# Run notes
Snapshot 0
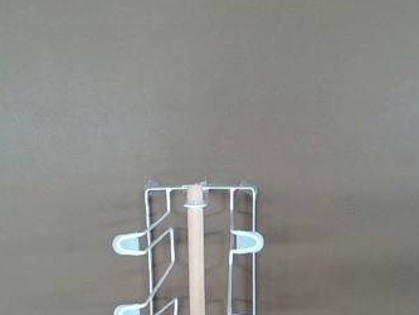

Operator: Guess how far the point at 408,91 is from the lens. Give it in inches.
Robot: 23.3 in
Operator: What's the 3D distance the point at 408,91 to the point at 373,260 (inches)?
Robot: 8.2 in
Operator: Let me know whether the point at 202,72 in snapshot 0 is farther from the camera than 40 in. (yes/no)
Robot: no
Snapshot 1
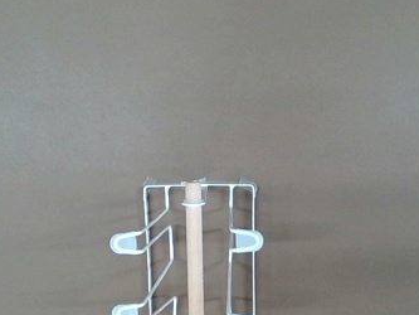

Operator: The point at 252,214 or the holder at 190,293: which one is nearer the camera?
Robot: the holder at 190,293
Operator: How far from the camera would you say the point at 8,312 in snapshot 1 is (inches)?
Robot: 23.4 in
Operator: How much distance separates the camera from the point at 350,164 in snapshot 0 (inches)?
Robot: 23.4 in
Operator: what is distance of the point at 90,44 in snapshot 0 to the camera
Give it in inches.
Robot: 23.6 in
